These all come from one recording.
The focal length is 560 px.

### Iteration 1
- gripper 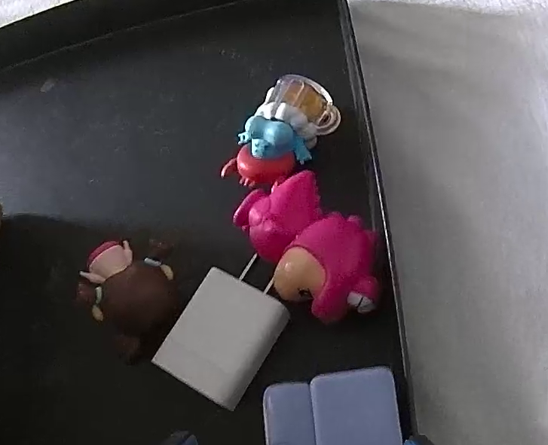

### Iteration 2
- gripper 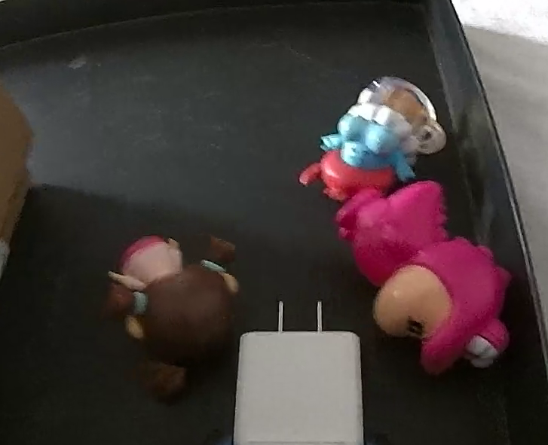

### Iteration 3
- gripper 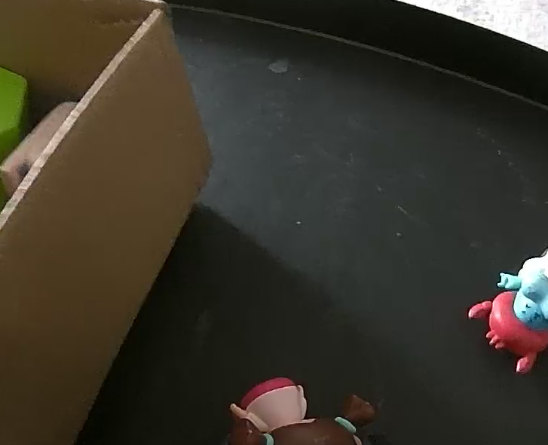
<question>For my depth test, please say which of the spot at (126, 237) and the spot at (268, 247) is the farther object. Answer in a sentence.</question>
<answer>My answer is the spot at (268, 247).</answer>
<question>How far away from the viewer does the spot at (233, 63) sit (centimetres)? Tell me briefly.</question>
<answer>Looks like 28.9 cm.</answer>
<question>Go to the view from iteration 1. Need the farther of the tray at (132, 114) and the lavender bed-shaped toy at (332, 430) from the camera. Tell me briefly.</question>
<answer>The tray.</answer>
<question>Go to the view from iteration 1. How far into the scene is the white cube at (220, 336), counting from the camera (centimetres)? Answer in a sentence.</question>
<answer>It's 21.6 cm away.</answer>
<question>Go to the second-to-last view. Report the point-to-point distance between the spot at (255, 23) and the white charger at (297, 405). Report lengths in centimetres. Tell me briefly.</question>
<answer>roughly 22.2 cm</answer>
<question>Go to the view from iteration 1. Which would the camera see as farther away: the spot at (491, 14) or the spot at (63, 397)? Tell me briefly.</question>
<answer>the spot at (491, 14)</answer>
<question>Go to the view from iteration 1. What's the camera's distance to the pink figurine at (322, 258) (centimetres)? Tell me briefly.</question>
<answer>Around 20.9 cm.</answer>
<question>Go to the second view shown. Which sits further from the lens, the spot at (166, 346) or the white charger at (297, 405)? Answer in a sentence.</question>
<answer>My answer is the spot at (166, 346).</answer>
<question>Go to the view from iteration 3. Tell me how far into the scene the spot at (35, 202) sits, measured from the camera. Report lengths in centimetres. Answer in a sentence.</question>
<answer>The depth is 12.8 cm.</answer>
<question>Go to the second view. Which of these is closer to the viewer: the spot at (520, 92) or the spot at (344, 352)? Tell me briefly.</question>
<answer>the spot at (344, 352)</answer>
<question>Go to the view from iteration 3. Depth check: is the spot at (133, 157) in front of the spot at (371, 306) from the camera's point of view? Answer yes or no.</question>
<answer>yes</answer>
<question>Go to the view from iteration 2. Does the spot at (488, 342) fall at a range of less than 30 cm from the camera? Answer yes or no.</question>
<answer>yes</answer>
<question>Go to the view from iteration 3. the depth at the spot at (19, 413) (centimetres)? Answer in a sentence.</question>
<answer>It's about 13.4 cm away.</answer>
